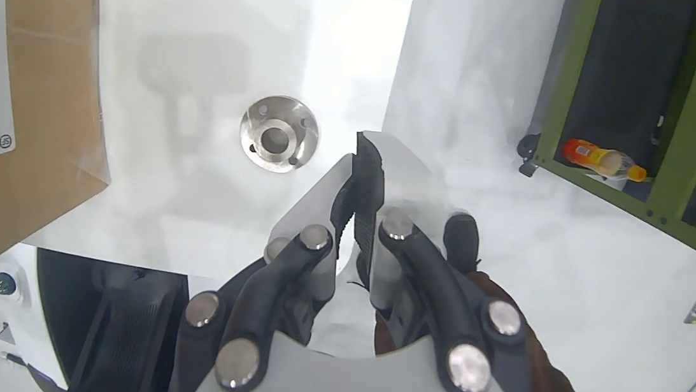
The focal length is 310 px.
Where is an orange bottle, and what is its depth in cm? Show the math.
Pixel: (613, 164)
Edges: (563, 145), (645, 176)
Size in pixels = sqrt((645 - 563)^2 + (176 - 145)^2) = 88 px
True size ≈ 18.0 cm
Distance from the camera = focal length * true size / size in pixels = 310 * 18.0 / 88 = 63.4 cm
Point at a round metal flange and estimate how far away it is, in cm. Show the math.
Pixel: (279, 129)
Edges: (240, 134), (318, 134)
Size in pixels = 318 - 240 = 78 px
True size ≈ 5.7 cm
Distance from the camera = focal length * true size / size in pixels = 310 * 5.7 / 78 = 22.7 cm
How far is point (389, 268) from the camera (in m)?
0.085
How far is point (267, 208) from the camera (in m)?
0.245
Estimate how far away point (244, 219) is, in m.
0.246
